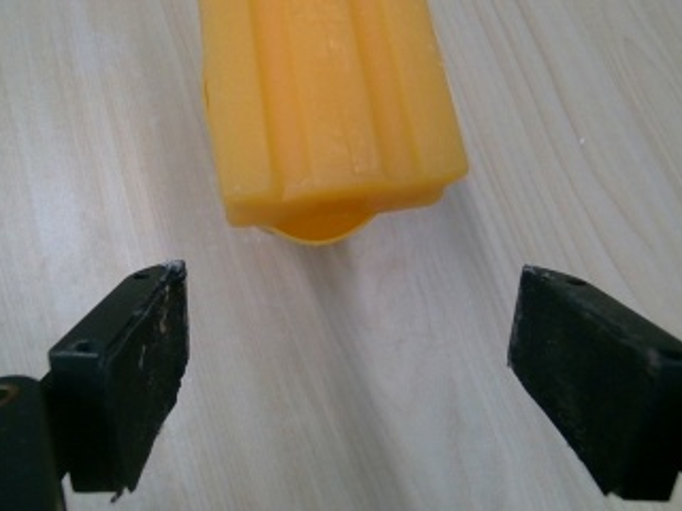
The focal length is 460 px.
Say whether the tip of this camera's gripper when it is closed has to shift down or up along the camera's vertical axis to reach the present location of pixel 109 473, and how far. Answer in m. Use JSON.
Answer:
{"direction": "down", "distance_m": 0.026}

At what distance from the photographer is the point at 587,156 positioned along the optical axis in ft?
0.803

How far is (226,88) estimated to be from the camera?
0.426 ft

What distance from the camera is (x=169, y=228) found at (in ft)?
0.670

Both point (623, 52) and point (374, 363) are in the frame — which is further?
point (623, 52)

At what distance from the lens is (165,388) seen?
8.3 centimetres

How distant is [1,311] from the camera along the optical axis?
0.185 metres

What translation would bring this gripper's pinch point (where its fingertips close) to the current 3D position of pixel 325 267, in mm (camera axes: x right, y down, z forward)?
(-7, -1, 98)

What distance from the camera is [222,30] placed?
5.32 inches

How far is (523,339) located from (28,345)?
190 mm

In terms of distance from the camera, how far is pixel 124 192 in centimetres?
20.5

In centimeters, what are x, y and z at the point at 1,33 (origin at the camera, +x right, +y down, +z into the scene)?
(-16.8, -11.0, 21.4)

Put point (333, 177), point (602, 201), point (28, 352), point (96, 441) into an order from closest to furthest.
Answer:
point (96, 441) < point (333, 177) < point (28, 352) < point (602, 201)

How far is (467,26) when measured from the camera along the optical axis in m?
0.252

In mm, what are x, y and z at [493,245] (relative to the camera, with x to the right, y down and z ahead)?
(72, -5, 226)

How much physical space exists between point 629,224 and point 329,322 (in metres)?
0.158

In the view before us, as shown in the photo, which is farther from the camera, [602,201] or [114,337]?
[602,201]

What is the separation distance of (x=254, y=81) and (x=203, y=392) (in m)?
0.128

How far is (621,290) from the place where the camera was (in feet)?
0.759

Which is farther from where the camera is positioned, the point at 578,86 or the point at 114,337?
the point at 578,86

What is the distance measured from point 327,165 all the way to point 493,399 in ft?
0.458

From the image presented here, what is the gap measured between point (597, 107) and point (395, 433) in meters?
0.197

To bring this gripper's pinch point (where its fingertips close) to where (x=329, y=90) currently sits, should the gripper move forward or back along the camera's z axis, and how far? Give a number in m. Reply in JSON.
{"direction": "forward", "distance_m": 0.020}

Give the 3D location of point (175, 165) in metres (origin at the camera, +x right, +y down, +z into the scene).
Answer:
(-0.078, -0.043, 0.211)

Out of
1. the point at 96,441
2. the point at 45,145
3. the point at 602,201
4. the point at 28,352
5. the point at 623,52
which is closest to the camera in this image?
the point at 96,441

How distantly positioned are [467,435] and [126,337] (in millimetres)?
175

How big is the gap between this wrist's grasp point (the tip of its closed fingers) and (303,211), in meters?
0.033
